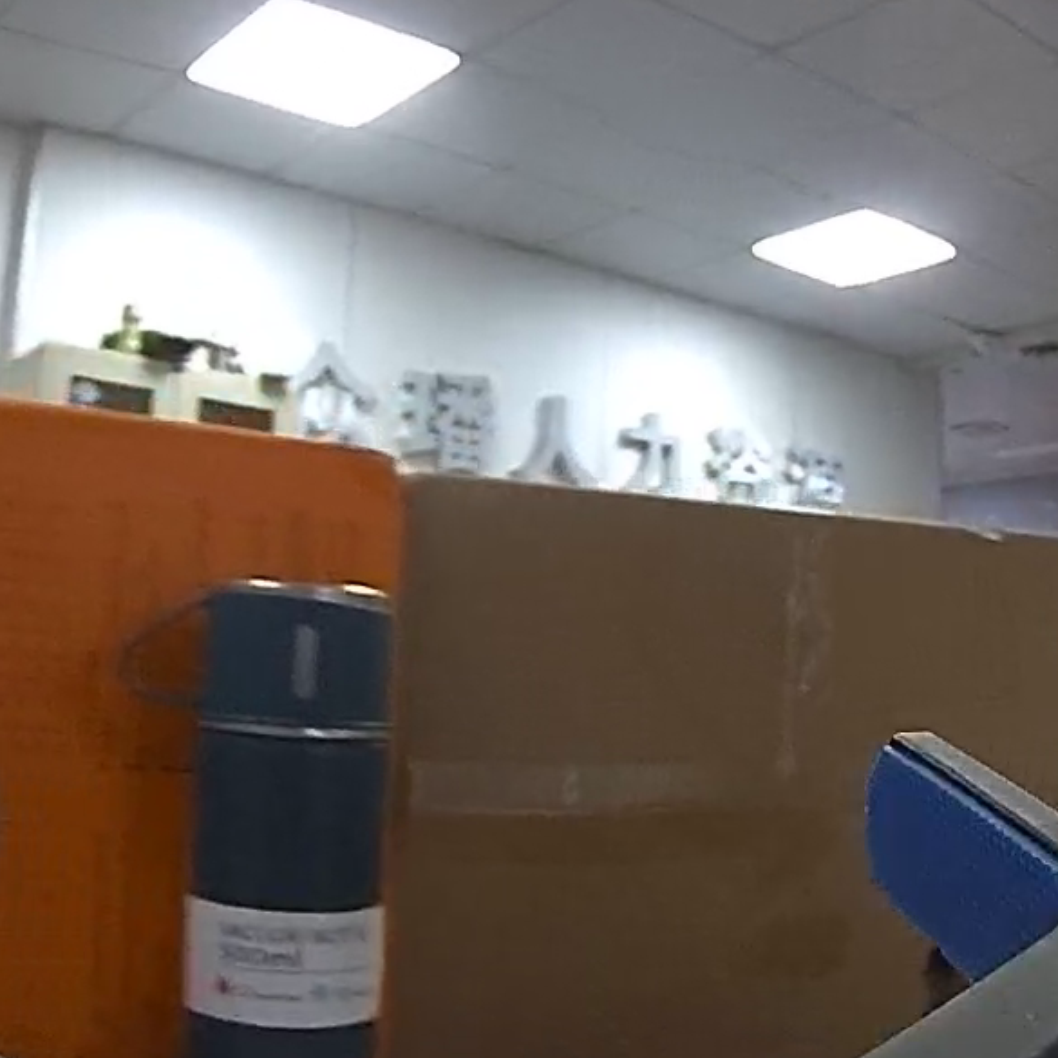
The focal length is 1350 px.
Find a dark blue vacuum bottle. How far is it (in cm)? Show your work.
Position in the image: (295, 697)
Edges: (193, 845), (381, 850)
Span in pixels = sqrt((381 - 193)^2 + (850 - 845)^2) = 188 px
Real span ≈ 6.1 cm
Depth = focal length * real span / span in pixels = 1350 * 6.1 / 188 = 43.8 cm
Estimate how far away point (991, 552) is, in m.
0.68
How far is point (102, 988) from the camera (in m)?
0.45
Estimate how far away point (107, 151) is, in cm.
439.0
